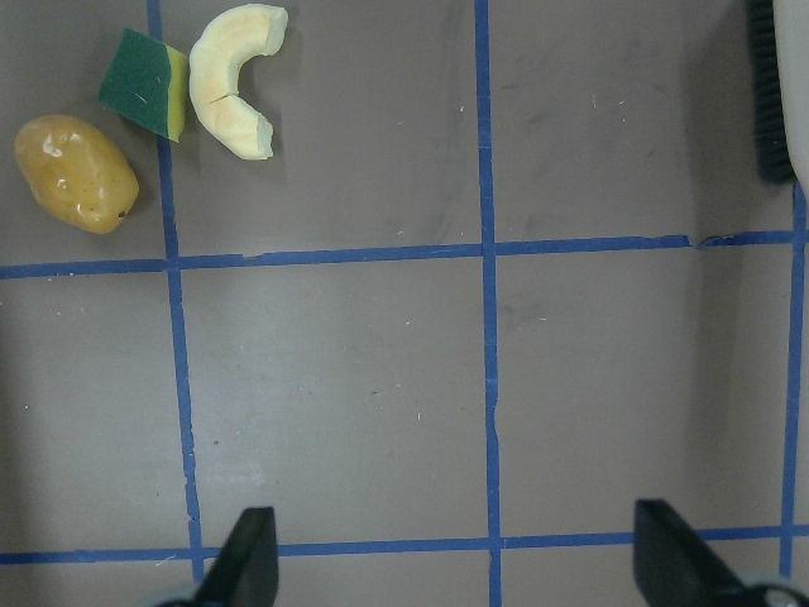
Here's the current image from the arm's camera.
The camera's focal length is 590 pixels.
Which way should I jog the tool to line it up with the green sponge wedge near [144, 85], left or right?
left

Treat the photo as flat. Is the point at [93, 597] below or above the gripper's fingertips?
below

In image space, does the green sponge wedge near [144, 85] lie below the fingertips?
no

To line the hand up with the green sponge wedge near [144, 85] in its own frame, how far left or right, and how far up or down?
left 20.0 cm, then up 18.6 cm

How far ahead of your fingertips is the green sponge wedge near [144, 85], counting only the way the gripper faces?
27.2 cm

